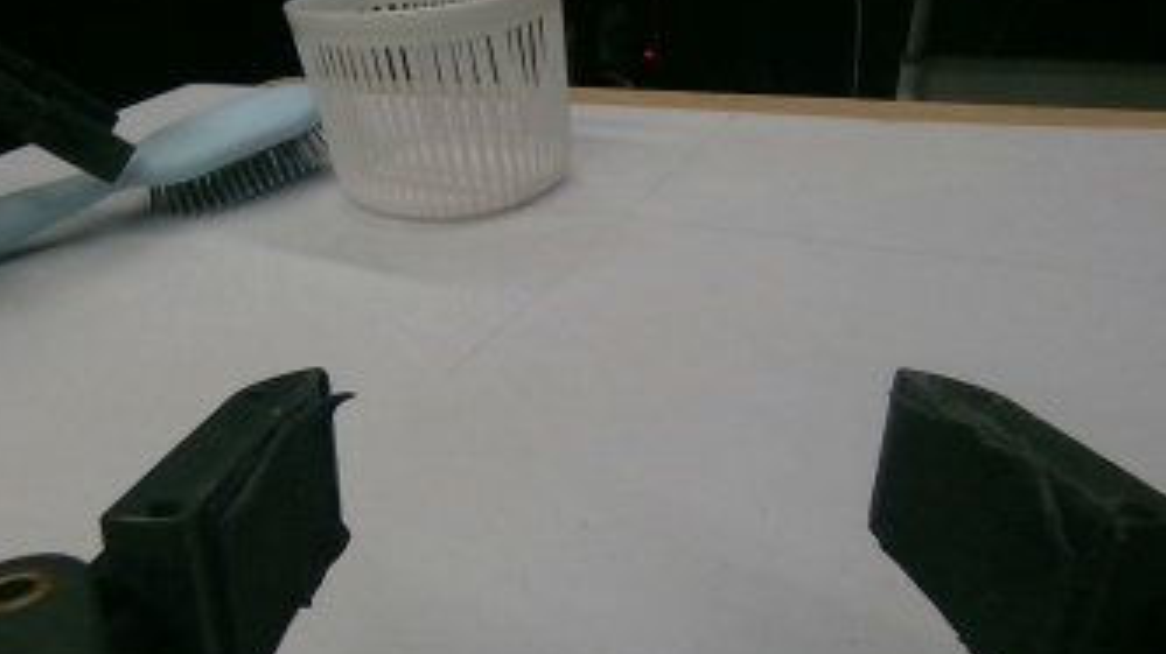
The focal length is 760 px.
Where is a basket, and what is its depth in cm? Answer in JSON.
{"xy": [428, 50], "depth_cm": 30.9}
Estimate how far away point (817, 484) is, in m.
0.199
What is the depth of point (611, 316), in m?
0.276
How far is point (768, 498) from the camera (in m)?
0.196
